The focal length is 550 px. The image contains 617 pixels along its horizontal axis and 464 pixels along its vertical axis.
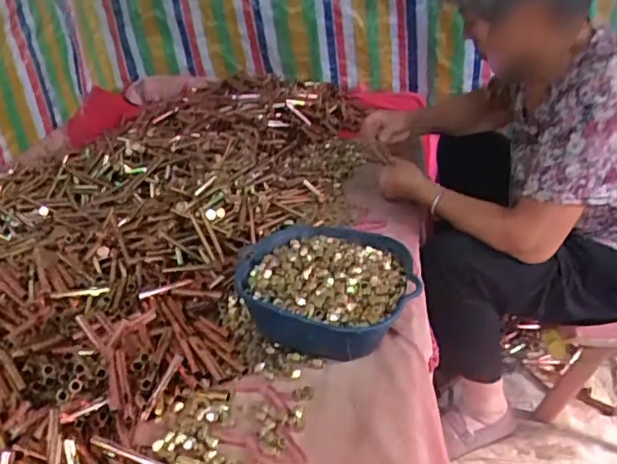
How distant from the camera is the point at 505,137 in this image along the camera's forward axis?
4.306ft

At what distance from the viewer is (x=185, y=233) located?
3.029ft

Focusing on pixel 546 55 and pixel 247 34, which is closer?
pixel 546 55

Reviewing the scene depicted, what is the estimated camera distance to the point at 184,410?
628 millimetres

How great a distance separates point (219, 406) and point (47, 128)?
3.614 feet

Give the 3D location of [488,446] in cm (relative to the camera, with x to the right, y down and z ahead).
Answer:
(36.2, 43.1, 110.4)

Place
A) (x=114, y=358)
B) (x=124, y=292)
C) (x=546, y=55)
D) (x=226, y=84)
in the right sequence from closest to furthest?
(x=114, y=358)
(x=124, y=292)
(x=546, y=55)
(x=226, y=84)

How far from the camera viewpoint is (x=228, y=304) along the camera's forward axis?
786mm

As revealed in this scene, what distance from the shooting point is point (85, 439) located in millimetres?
594

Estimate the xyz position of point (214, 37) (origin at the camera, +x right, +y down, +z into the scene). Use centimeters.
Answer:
(-25.7, -53.1, 149.7)

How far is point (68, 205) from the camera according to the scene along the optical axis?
113.7cm

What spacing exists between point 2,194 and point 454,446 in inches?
40.63

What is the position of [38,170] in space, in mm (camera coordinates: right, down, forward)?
(-606, -138, 1232)

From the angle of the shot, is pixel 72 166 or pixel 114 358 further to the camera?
pixel 72 166

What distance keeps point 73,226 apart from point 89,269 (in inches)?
8.61

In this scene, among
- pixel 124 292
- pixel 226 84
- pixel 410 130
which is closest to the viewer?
pixel 124 292

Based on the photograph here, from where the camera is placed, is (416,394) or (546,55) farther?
(546,55)

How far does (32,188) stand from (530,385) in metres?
1.194

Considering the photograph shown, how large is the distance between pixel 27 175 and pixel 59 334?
0.606 m

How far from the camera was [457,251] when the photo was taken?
92.1cm

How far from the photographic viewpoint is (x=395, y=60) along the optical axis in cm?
176.5

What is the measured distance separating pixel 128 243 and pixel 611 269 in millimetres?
815

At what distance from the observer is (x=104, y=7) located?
1.551 metres
